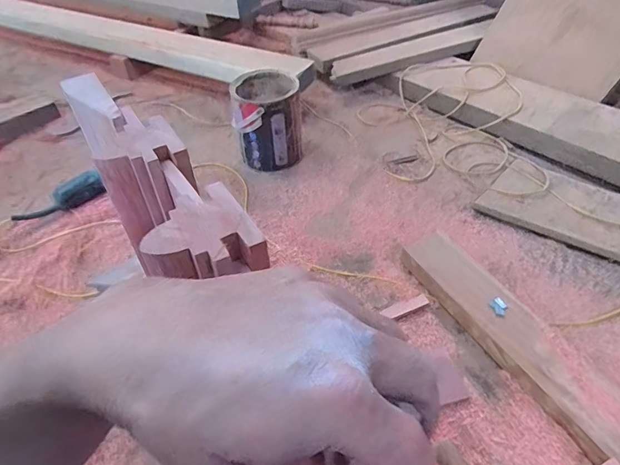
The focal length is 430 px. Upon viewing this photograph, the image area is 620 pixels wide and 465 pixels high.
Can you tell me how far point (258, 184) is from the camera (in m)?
1.09

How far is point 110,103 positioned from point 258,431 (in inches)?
17.56

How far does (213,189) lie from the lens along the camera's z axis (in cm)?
30.5

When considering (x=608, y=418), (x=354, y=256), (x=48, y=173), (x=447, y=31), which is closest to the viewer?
(x=608, y=418)

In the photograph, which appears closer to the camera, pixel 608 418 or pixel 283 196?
pixel 608 418

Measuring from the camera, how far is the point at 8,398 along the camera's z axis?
0.19 metres

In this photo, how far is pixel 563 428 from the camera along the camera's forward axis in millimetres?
643

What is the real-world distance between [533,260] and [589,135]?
42.7 cm

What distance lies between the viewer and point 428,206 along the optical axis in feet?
3.34

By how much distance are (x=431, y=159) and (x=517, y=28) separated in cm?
67.4

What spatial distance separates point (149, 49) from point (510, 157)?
3.895 ft

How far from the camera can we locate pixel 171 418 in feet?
0.47

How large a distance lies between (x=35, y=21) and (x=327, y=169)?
1490 mm

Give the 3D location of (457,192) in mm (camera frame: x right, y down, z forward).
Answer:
(362, -98, 1046)

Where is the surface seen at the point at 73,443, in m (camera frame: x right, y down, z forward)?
(-0.130, 0.116, 0.233)

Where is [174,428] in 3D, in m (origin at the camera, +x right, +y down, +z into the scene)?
(-0.045, 0.065, 0.142)

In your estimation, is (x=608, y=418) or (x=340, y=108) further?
(x=340, y=108)

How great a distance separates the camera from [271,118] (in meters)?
1.03

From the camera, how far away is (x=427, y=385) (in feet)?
0.61

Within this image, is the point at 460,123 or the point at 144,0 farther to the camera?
the point at 144,0

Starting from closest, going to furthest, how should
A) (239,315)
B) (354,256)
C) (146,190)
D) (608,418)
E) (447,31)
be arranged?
1. (239,315)
2. (146,190)
3. (608,418)
4. (354,256)
5. (447,31)

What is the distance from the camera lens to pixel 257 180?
1.11 metres

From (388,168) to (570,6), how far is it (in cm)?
84.4
